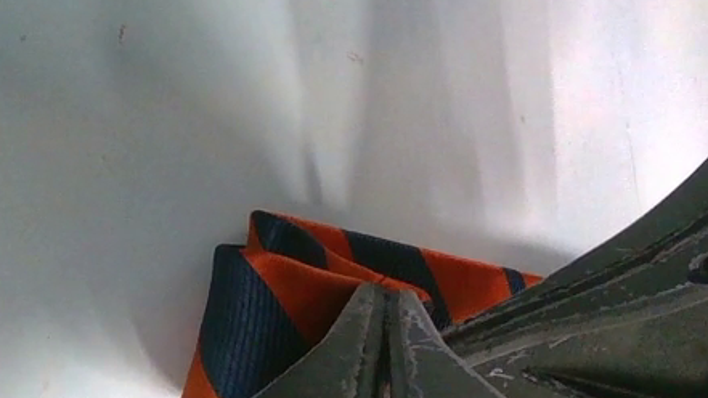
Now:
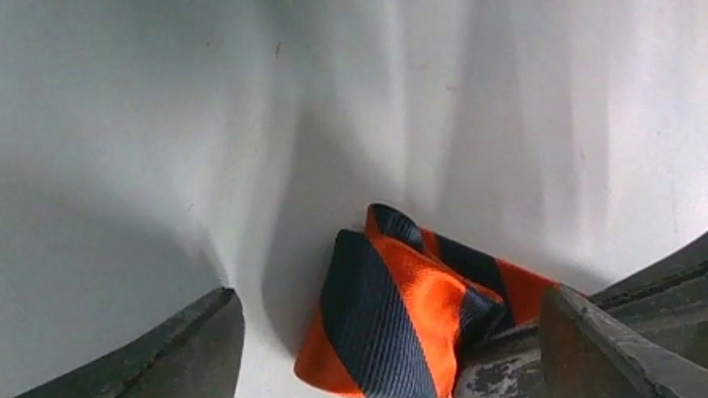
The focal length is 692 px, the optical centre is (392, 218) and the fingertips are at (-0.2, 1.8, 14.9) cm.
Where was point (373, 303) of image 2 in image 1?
[257, 331]
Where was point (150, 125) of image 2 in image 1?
out of view
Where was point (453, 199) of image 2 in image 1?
[367, 186]
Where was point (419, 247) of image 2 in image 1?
[316, 256]
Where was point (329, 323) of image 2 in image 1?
[208, 358]
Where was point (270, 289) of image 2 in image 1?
[147, 317]
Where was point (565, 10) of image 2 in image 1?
out of view
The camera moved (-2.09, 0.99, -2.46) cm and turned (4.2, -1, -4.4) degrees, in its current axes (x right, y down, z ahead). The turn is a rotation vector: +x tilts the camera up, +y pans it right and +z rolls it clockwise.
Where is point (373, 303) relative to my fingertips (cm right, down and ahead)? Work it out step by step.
In image 1: (257, 331)
Lens distortion: small
Without the rotation = (257, 331) rotated by (-4.2, 1, 4.4) degrees = (257, 373)
Disparity in x = 257 - 373 = -116 px
Pixels from centre = 257 - 392 = -135 px
Depth = (focal length * move right - pixels from centre * move ahead) / disparity = (692 * (-2.09) - (-135) * (-2.46)) / (-116) = (-1446.28 - 332.1) / (-116) = -1778.38 / (-116) = 15.3 cm
Right of the camera = (x - centre x) * depth / focal length = (373 - 392) * 15.3 / 692 = -0.4 cm
Down from the camera = (y - centre y) * depth / focal length = (303 - 218) * 15.3 / 692 = 1.9 cm
Offset = (right, down, depth) - fingertips = (-0.4, 1.9, 15.3) - (-0.2, 1.8, 14.9) = (-0.2, 0.1, 0.4) cm
Would the fingertips close on that exact spot? yes
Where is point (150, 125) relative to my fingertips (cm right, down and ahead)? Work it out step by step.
In image 1: out of view, so can't triangulate
Depth: about 14.0 cm
Right of the camera = (x - centre x) * depth / focal length = (150 - 392) * 14.0 / 692 = -4.9 cm
Down from the camera = (y - centre y) * depth / focal length = (125 - 218) * 14.0 / 692 = -1.9 cm
Offset = (right, down, depth) - fingertips = (-4.9, -1.9, 14.0) - (-0.2, 1.8, 14.9) = (-4.7, -3.7, -0.9) cm
Would the fingertips close on that exact spot? no
